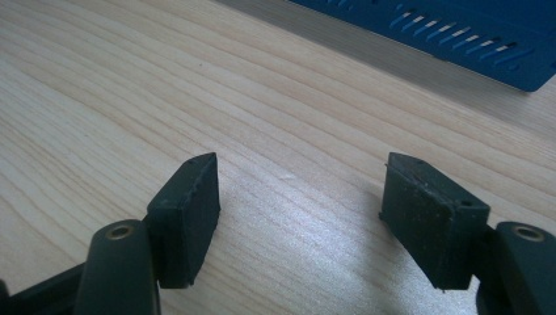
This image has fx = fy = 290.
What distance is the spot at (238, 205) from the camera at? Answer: 10.9 centimetres.
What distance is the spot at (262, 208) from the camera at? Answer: 10.9 centimetres.
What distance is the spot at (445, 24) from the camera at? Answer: 13.4 centimetres.
